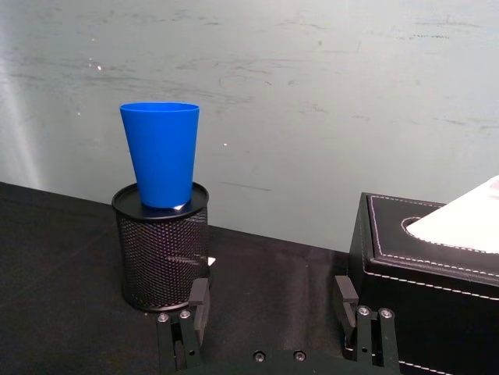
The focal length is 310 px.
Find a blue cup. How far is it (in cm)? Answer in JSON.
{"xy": [161, 164], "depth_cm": 23.8}
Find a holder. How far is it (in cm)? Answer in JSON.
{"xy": [162, 246], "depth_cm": 24.9}
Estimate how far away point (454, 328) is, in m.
0.203
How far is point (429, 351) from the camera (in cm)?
21.6
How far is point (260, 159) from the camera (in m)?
0.656
